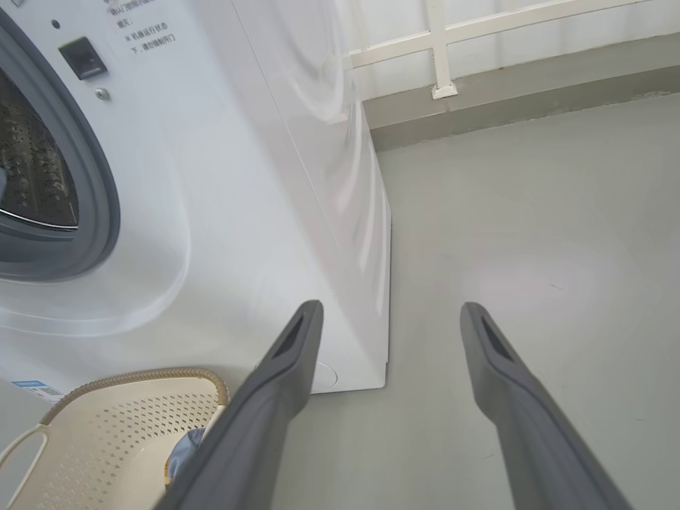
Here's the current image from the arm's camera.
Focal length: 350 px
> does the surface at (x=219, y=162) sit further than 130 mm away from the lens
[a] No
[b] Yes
b
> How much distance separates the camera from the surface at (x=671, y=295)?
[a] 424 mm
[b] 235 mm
a
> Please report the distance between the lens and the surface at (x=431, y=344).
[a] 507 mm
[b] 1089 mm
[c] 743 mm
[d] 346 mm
a
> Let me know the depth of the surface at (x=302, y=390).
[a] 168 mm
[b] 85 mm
b
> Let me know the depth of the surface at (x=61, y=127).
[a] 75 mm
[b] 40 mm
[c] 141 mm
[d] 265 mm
d
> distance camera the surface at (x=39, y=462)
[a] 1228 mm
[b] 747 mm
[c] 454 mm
c
